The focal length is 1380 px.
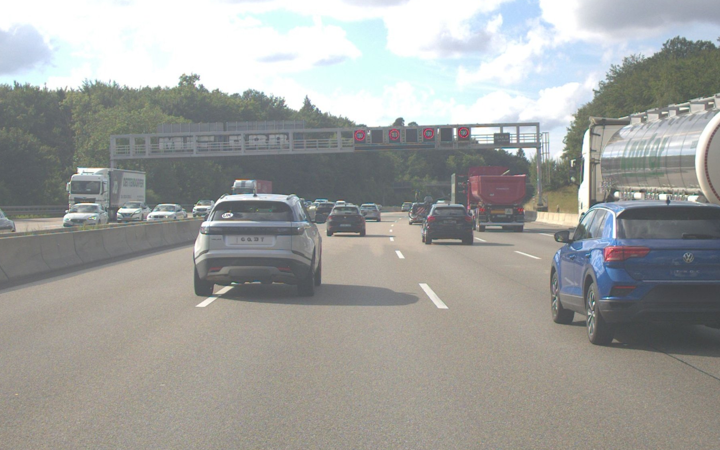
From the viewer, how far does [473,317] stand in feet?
59.2

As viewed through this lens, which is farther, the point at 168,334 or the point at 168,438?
the point at 168,334

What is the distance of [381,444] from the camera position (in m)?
8.69

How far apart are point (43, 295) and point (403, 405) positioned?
12488 mm

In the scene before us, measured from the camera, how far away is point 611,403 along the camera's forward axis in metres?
10.3

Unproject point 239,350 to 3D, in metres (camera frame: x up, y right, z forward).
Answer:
(-1.28, -1.24, 14.14)

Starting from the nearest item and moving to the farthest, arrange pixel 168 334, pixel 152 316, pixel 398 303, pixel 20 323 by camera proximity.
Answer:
pixel 168 334
pixel 20 323
pixel 152 316
pixel 398 303

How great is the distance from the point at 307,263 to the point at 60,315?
391 cm

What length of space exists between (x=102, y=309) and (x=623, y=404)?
1022 centimetres

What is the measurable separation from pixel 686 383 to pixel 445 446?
384cm

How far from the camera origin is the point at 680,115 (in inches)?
1221

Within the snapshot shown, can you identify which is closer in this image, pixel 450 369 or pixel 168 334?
pixel 450 369

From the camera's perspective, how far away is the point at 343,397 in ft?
35.3

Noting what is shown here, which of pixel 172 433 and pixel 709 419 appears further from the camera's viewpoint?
pixel 709 419

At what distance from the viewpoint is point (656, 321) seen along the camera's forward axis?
1290cm

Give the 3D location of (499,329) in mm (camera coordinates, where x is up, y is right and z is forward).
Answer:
(-1246, 1680, 16568)

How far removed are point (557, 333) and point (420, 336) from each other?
67.3 inches

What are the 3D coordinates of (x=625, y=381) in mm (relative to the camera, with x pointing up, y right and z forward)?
(-1423, 2432, 12633)

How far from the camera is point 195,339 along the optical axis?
15050 mm

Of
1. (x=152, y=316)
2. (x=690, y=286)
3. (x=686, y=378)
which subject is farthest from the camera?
(x=152, y=316)

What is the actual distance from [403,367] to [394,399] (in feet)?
6.46

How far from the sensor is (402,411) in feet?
33.0

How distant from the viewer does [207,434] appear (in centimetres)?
903
